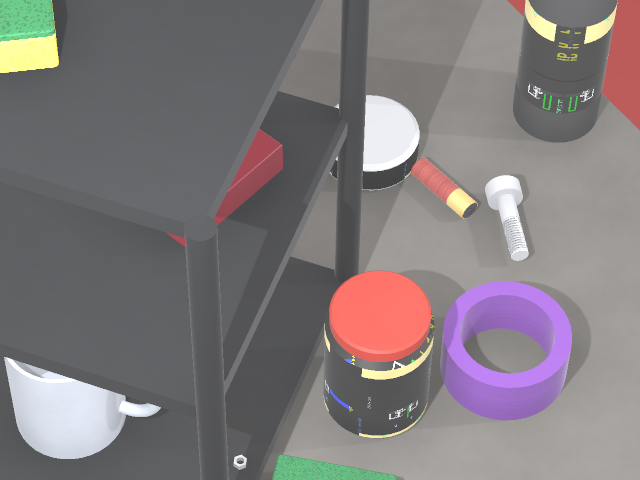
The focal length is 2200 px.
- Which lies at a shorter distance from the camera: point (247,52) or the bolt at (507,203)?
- Point (247,52)
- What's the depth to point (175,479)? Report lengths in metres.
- 1.71 m
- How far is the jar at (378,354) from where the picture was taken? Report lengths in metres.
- 1.66 m
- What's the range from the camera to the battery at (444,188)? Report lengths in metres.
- 1.88 m
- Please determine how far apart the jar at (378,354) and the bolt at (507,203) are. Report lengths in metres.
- 0.27 m
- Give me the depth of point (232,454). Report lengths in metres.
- 1.72 m
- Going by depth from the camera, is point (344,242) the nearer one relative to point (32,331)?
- No
